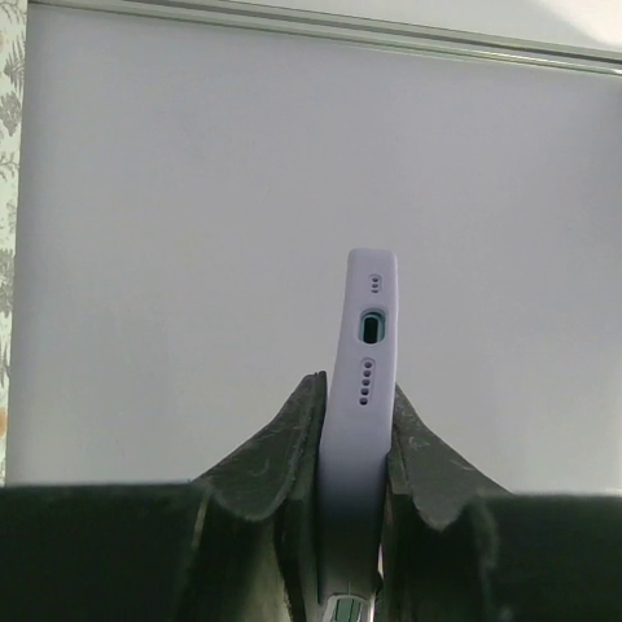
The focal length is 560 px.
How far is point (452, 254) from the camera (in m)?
0.87
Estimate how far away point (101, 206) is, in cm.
79.2
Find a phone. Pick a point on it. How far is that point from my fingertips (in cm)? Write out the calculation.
Where the fingertips would meet: at (353, 387), depth ≈ 14.9 cm
Phone: at (357, 430), depth ≈ 9.7 cm
Forward = object depth - fingertip depth = 9.7 - 14.9 = -5.2 cm
Right of the fingertips ≈ 0.1 cm
Down from the fingertips ≈ 0.1 cm
Distance = √(forward² + right² + down²) = √((-5.2)² + 0.1² + 0.1²) = 5.2 cm
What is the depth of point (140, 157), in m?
0.80
